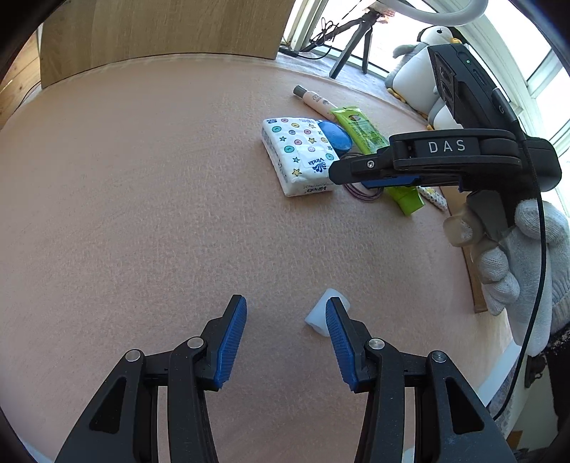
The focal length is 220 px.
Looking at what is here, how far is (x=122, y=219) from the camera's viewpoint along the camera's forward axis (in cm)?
12.8

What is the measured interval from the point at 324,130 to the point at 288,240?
0.425ft

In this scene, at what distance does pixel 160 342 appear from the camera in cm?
10.8

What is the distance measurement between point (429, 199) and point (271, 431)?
30.3 cm

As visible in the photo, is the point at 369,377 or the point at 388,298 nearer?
the point at 369,377

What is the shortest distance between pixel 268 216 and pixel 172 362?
0.404 feet

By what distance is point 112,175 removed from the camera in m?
0.137

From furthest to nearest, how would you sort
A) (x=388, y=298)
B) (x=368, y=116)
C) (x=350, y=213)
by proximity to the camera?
(x=368, y=116)
(x=350, y=213)
(x=388, y=298)

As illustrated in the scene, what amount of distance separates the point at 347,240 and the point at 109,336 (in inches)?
7.59

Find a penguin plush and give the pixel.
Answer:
(416, 71)

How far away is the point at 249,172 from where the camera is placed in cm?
17.6

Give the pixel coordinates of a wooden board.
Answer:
(160, 28)

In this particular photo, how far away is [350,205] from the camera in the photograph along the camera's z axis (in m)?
0.194

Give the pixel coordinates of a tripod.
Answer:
[352, 38]

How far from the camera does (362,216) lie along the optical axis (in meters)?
0.193

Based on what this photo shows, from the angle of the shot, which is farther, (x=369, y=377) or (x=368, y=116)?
(x=368, y=116)

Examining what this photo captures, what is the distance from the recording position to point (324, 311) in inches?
5.44

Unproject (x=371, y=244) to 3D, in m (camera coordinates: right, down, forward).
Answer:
(0.075, 0.002, 0.184)

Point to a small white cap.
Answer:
[320,315]

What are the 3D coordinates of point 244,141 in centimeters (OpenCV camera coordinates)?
(-3.9, -9.6, 18.9)

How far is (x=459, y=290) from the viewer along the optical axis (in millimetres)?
204
